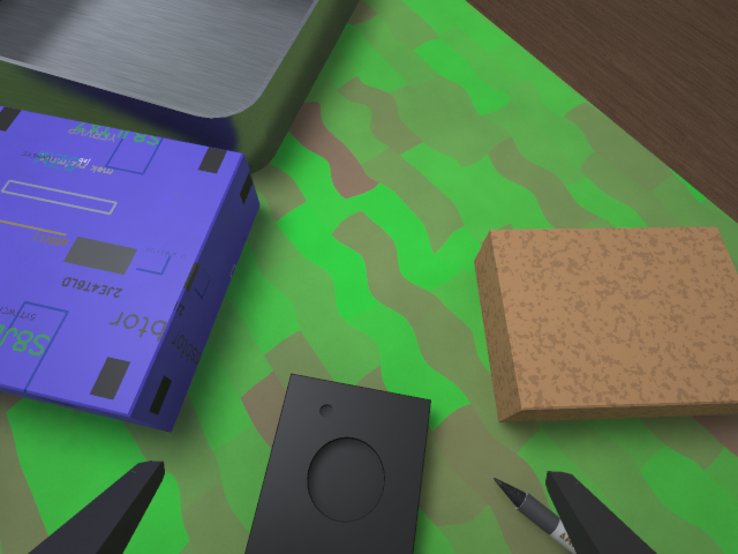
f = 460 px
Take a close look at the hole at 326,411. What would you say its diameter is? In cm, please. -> 0.5 cm
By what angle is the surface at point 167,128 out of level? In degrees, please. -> 90 deg
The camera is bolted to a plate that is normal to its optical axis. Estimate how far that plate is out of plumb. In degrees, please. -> 64 deg
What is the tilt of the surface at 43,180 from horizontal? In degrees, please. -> 0 deg
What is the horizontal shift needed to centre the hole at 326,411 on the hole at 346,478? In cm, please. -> 2.6 cm
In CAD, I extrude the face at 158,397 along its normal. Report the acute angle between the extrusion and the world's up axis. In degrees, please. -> 90 deg
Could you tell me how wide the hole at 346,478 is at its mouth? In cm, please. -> 2.9 cm
